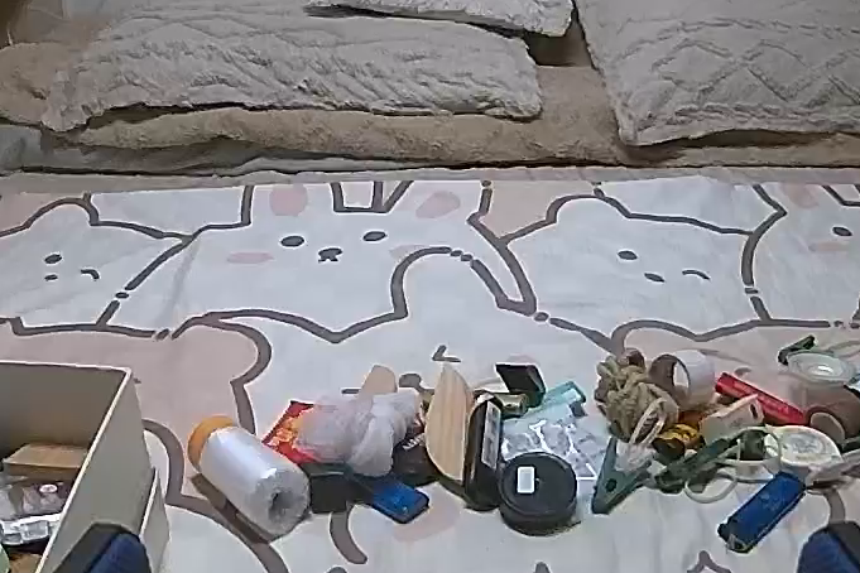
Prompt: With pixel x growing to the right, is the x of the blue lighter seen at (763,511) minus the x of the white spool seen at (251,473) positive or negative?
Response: Positive.

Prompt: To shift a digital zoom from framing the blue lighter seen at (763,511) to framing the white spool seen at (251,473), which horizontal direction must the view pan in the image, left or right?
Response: Left.

